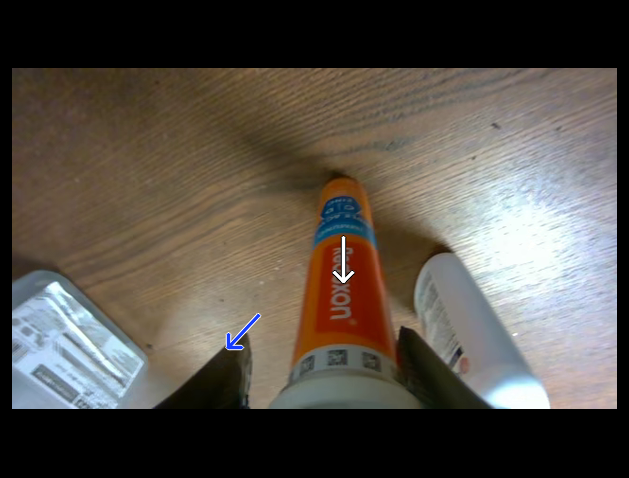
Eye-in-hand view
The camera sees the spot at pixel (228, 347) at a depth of 0.08 m.
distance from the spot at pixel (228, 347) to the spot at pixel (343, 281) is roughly 0.04 m
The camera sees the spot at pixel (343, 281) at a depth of 0.09 m.
